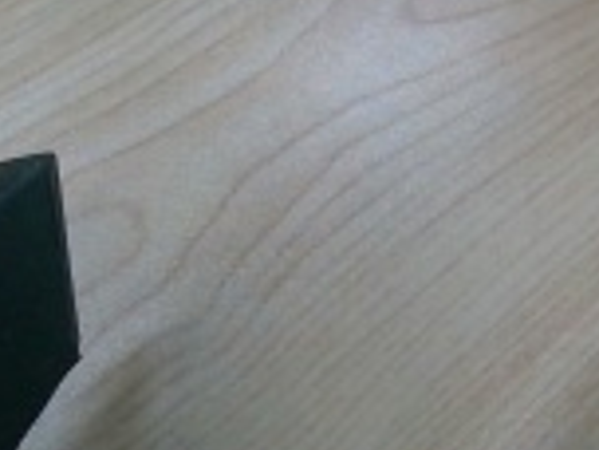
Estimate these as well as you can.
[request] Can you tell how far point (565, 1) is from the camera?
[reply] It's roughly 14.0 cm from the lens.
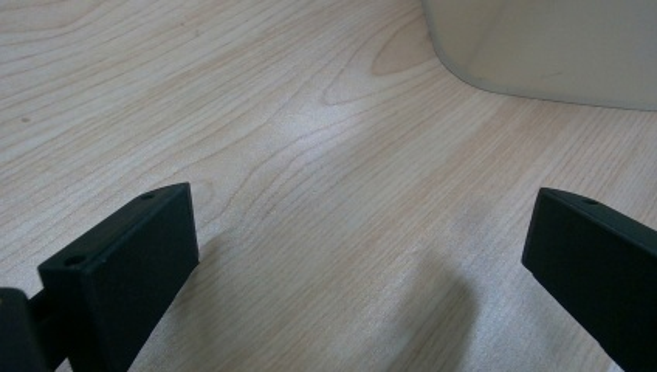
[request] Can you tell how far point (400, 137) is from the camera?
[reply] It's roughly 13.0 cm from the lens.
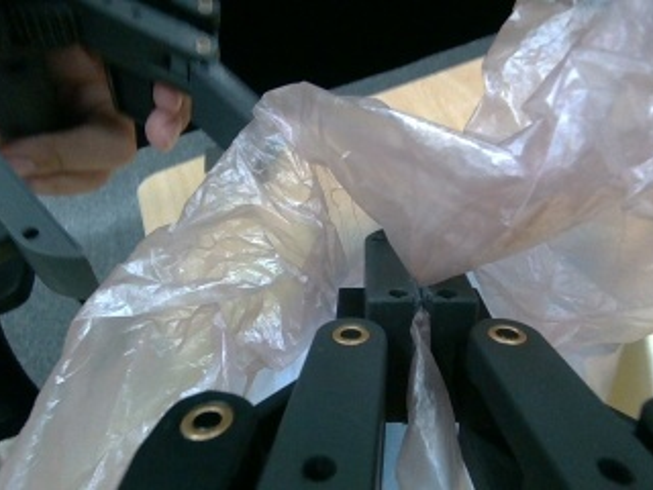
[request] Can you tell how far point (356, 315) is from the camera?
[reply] It's roughly 9.0 cm from the lens.
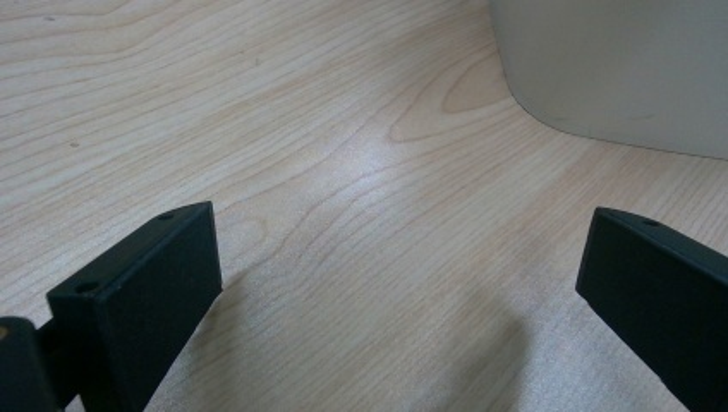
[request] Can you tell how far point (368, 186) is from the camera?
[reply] It's roughly 12.3 cm from the lens.
